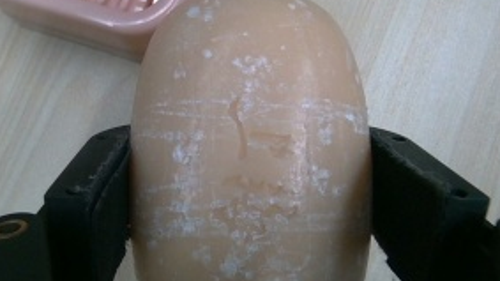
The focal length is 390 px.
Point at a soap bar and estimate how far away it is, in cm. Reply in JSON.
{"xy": [251, 147], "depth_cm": 7.4}
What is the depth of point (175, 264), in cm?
7.5
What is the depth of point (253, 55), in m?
0.08
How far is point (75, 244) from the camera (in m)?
0.07
